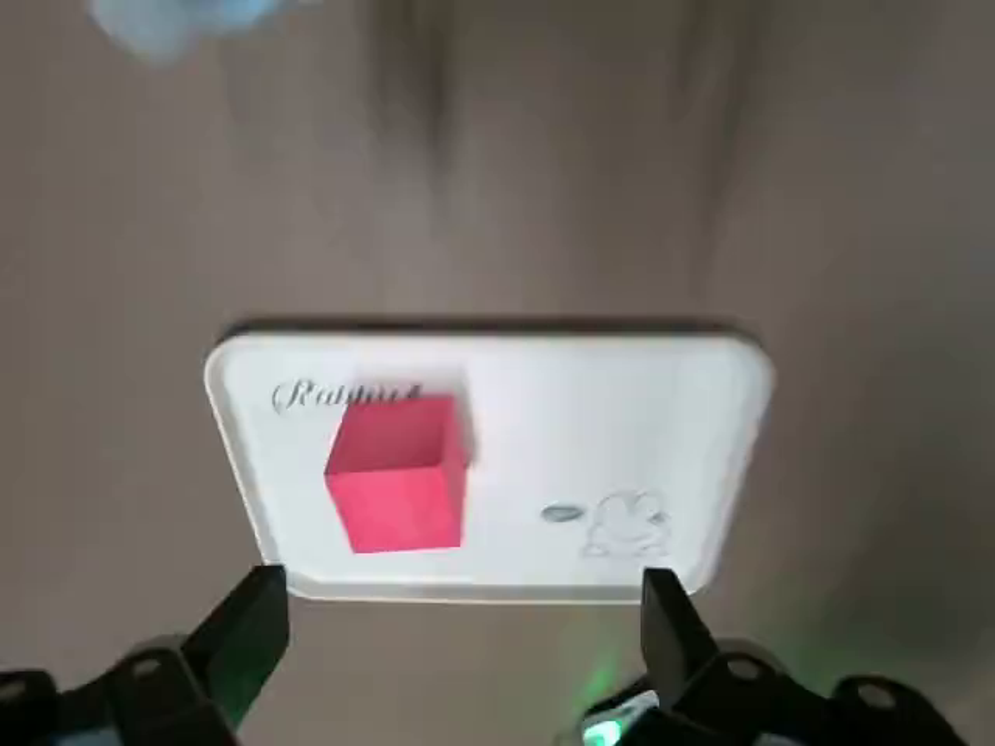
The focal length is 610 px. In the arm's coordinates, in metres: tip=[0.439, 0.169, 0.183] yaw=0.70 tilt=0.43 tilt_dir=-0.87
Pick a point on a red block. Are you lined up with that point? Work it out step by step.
Red block: at (395, 473)
Spot straight below the gripper: (488, 292)
Gap right in the picture: about -0.046 m
Gap up in the picture: about -0.071 m
Picture right, in the arm's axes = (cos(yaw), sin(yaw)) = (cos(0.70), sin(0.70)) = (0.765, 0.644)
Picture up, in the arm's axes = (-sin(yaw), cos(yaw)) = (-0.644, 0.765)
Move = gap right * picture right + gap up * picture up = -0.046 * (0.765, 0.644) + (-0.071) * (-0.644, 0.765) = (0.011, -0.084) m
Target = tip + move = (0.439, 0.169) + (0.011, -0.084) = (0.450, 0.085) m
Distance to move = sqrt(0.011^2 + (-0.084)^2) = 0.085 m
Lined up (within 0.02 m)? 0.085 >= 0.02, so no
